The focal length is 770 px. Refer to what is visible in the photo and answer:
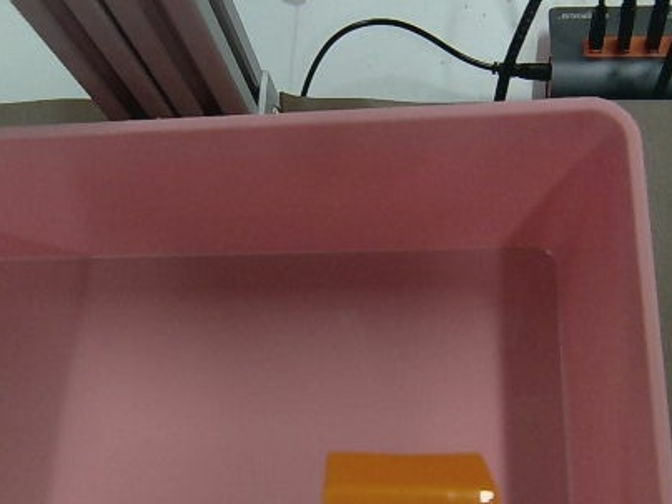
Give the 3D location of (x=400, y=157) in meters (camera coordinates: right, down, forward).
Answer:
(0.021, -0.031, 0.255)

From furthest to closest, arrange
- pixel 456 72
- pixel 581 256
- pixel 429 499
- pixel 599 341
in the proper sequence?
pixel 456 72 → pixel 581 256 → pixel 599 341 → pixel 429 499

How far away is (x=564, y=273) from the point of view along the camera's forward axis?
300 millimetres

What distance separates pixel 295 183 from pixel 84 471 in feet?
0.487

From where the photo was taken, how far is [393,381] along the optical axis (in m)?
0.305

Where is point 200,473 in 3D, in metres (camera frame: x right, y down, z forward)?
(-0.054, 0.088, 0.304)

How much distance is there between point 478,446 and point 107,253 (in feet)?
0.583

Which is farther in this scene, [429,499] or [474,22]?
[474,22]

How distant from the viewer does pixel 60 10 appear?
0.850ft

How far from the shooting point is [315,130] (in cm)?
24.2

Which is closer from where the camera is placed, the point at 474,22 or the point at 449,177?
the point at 449,177

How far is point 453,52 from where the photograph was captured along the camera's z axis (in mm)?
450

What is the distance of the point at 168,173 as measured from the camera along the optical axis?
10.67 inches

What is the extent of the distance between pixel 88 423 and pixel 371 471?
214 millimetres

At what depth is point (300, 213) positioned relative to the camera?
295 millimetres

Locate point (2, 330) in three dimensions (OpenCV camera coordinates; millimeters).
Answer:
(-146, 34, 337)

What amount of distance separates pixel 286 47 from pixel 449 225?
0.790 ft

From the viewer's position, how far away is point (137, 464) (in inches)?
12.13

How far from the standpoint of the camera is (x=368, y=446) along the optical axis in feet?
0.977

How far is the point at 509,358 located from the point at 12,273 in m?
0.220

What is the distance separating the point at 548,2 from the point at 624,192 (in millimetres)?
296

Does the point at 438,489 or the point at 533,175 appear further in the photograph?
the point at 533,175

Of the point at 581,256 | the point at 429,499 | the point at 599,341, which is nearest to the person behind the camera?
the point at 429,499
